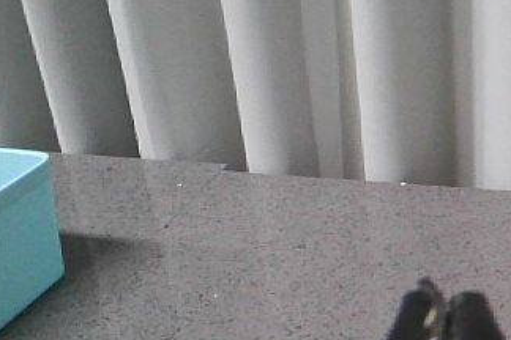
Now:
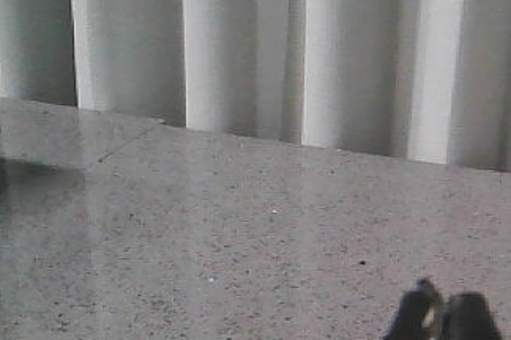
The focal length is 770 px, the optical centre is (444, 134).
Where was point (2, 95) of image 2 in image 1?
[66, 151]
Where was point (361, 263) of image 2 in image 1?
hidden
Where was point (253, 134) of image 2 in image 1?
[315, 173]
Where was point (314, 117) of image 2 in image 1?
[374, 150]
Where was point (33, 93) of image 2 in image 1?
[96, 145]
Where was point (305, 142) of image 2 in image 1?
[368, 178]
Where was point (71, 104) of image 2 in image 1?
[134, 155]
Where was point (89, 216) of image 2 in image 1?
[160, 300]
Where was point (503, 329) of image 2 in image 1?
out of view
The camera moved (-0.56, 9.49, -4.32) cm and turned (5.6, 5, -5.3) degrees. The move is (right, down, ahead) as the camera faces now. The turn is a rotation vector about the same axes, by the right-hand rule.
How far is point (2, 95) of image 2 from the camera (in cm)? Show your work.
Match in image 1: (66, 151)
Lens distortion: too large to triangulate
Estimated depth ~ 82.6 cm
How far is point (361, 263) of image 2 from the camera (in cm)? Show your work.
Match in image 1: hidden, so can't triangulate
Estimated depth ~ 55.7 cm
